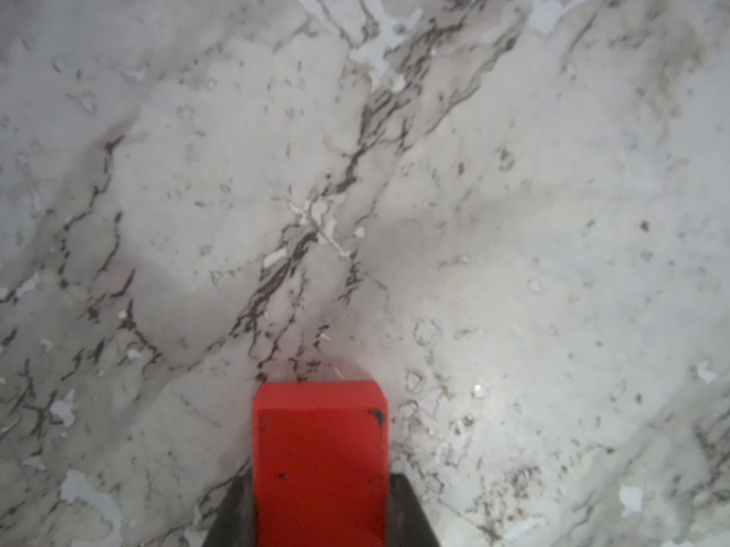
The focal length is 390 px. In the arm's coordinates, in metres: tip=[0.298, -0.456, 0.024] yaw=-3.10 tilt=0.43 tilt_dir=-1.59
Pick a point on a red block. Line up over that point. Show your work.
Red block: pixel (320, 424)
Going straight down, the gripper lands at: (309, 491)
Error right in the picture ≈ 0.002 m
Error up in the picture ≈ 0.022 m
Picture right, in the arm's axes = (cos(yaw), sin(yaw)) = (cos(-3.10), sin(-3.10)) = (-0.999, -0.042)
Picture up, in the arm's axes = (-sin(yaw), cos(yaw)) = (0.042, -0.999)
Move = error right × picture right + error up × picture up = 0.002 × (-0.999, -0.042) + 0.022 × (0.042, -0.999) = (-0.001, -0.022) m
New position = tip + move = (0.298, -0.456) + (-0.001, -0.022) = (0.297, -0.478) m
Length of the move = √((-0.001)² + (-0.022)²) = 0.022 m
Lined up before moving (within 0.02 m)? 0.022 ≥ 0.02, so no
